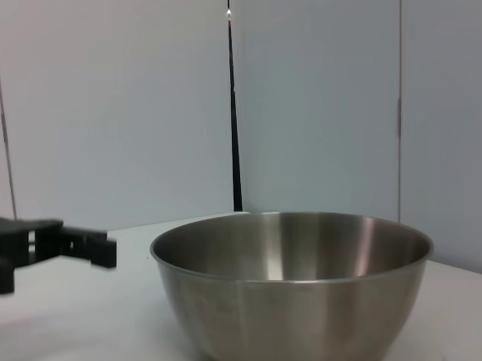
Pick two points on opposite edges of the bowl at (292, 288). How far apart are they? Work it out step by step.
Physical size ~ 18.4 cm
Edge pixels: (168, 296), (416, 296)
Apparent size = 416 - 168 = 248 px
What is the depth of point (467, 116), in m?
0.575
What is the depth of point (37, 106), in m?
0.813
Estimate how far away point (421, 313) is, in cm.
48.6
